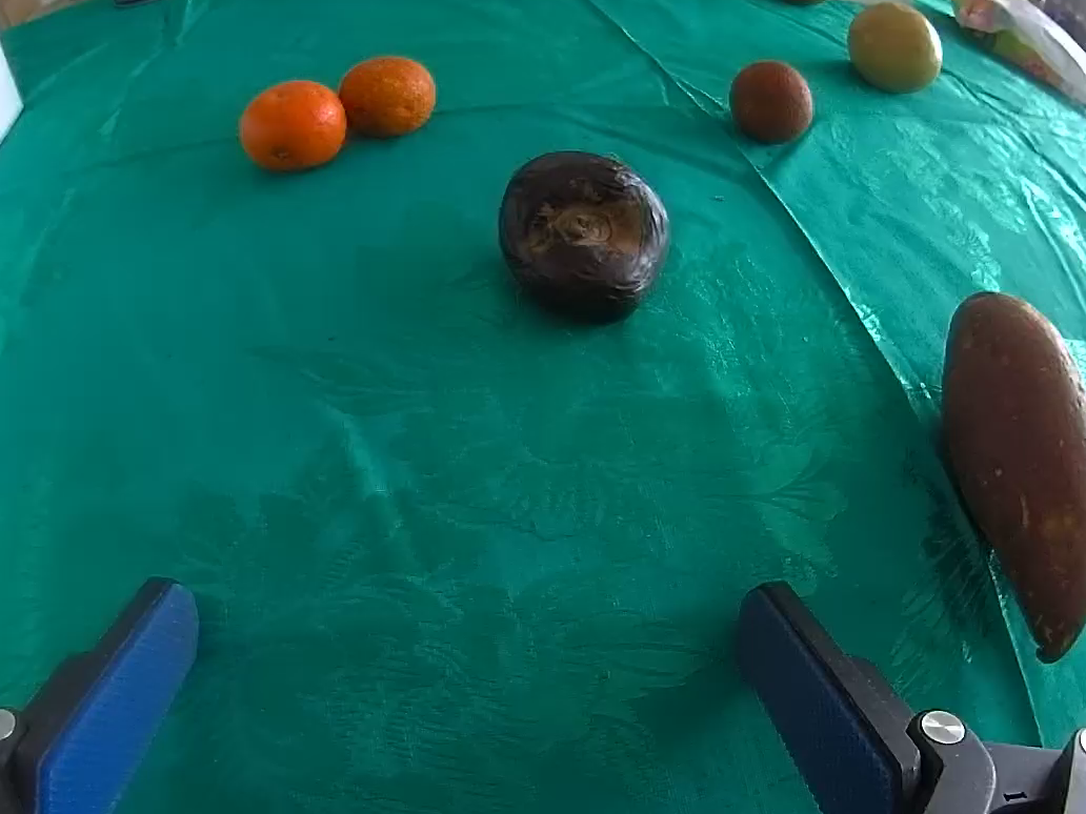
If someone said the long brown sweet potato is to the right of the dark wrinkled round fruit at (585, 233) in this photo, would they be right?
Yes.
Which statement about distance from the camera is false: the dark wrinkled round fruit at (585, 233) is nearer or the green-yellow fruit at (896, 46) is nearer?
The green-yellow fruit is nearer.
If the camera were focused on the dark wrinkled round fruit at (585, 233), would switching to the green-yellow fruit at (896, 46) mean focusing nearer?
No.
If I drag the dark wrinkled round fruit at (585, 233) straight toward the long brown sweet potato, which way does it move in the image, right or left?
Right.
